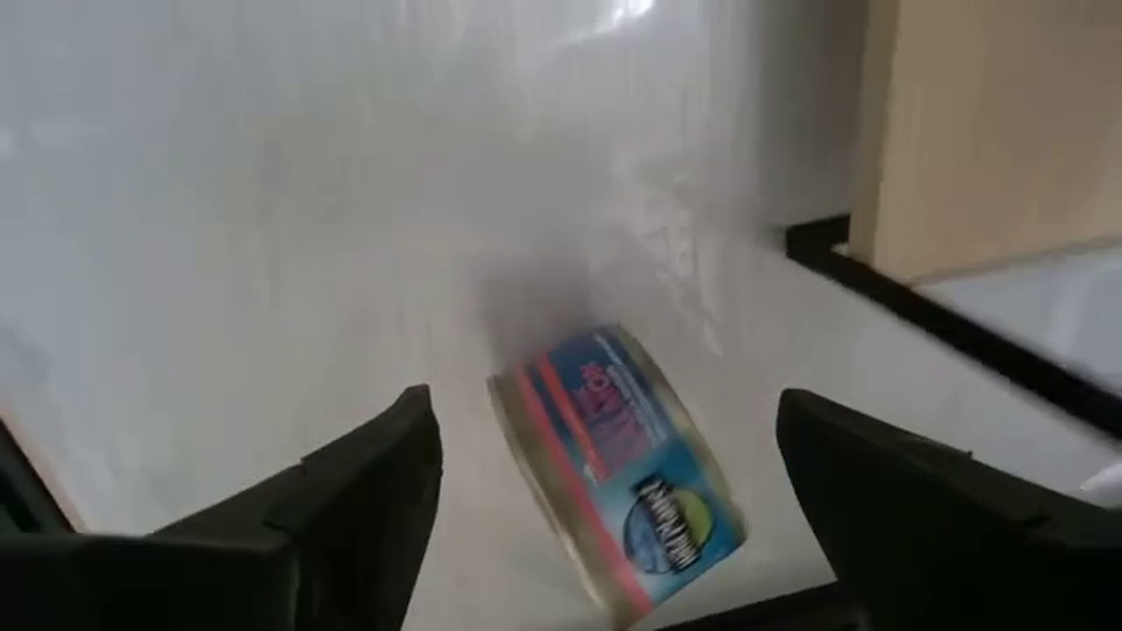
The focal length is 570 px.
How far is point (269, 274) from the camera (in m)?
0.171
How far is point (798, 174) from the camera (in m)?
0.190
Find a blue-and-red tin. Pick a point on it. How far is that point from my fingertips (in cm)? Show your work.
Where the fingertips would meet: at (622, 414), depth ≈ 10.9 cm
Blue-and-red tin: at (623, 465), depth ≈ 14.3 cm
Forward = object depth - fingertip depth = 14.3 - 10.9 = 3.4 cm
Right of the fingertips ≈ 0.4 cm
Down from the fingertips ≈ 1.9 cm
Straight-line distance = sqrt(forward^2 + right^2 + down^2) = sqrt(3.4^2 + 0.4^2 + 1.9^2) = 3.9 cm
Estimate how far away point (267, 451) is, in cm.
19.5
